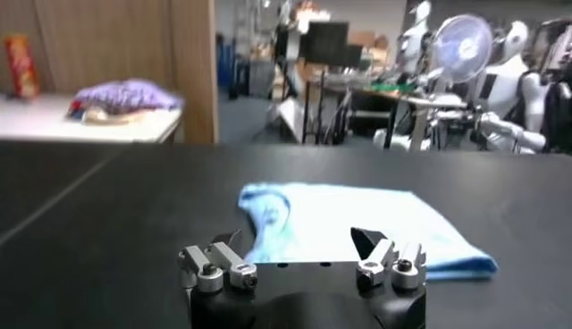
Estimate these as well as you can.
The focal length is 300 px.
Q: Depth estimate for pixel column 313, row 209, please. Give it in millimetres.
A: 430 mm
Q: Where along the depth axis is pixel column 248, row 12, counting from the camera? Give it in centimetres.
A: 569.8 cm
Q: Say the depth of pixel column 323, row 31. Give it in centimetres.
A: 217.3 cm
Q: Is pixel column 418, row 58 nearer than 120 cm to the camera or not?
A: no
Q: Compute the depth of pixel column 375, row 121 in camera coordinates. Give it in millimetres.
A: 4012 mm
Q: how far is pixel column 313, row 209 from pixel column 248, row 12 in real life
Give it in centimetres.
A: 613.1 cm
